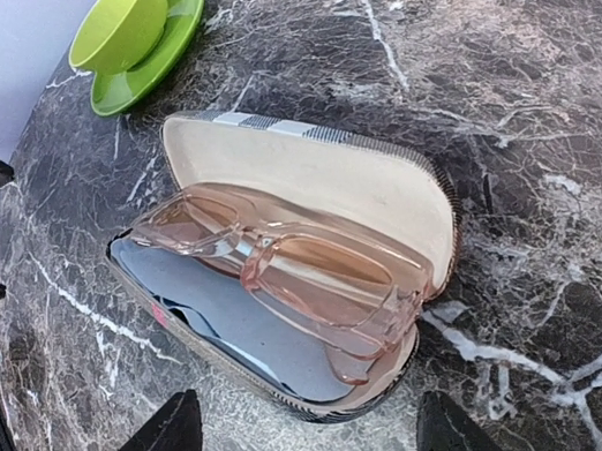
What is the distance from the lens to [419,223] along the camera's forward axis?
131 millimetres

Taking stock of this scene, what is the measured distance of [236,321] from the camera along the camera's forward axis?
136 mm

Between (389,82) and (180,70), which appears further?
(180,70)

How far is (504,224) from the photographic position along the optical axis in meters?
0.140

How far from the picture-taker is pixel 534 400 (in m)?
0.116

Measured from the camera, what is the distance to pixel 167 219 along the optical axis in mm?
194

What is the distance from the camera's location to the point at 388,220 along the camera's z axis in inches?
5.66

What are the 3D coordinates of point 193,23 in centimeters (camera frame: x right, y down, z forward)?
(-8.4, -15.4, 26.9)

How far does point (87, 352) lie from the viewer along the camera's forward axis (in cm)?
25.5

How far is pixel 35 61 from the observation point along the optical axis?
1.707 ft

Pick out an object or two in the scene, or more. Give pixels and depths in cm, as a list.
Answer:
- sunglasses (295,270): 14.9 cm
- case (307,166): 15.3 cm

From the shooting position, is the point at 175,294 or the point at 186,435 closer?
the point at 186,435

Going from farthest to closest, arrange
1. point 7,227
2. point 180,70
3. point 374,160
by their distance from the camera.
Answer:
1. point 7,227
2. point 180,70
3. point 374,160

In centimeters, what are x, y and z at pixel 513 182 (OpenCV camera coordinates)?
(8.5, -1.7, 14.2)

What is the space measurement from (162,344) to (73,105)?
340mm

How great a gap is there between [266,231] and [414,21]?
0.137m

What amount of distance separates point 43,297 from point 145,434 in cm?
32.2

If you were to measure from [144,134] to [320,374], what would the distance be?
0.244 meters
